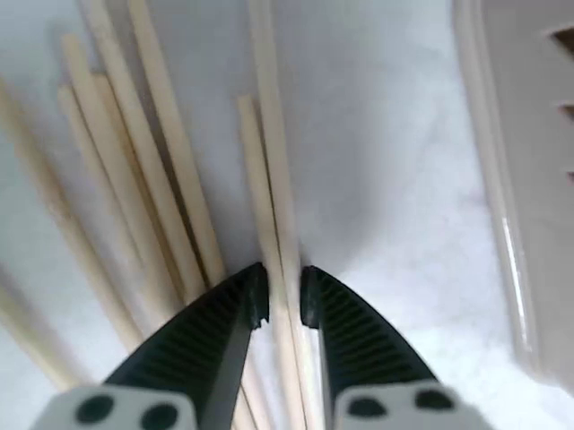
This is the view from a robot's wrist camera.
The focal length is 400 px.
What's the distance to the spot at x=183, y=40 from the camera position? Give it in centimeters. 11.1 cm
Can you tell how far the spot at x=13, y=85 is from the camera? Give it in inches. 4.2 in
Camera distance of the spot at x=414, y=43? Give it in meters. 0.118 m
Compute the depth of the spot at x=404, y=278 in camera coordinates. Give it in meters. 0.138 m
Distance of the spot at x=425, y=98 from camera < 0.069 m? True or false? false
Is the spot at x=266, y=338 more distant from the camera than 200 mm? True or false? false
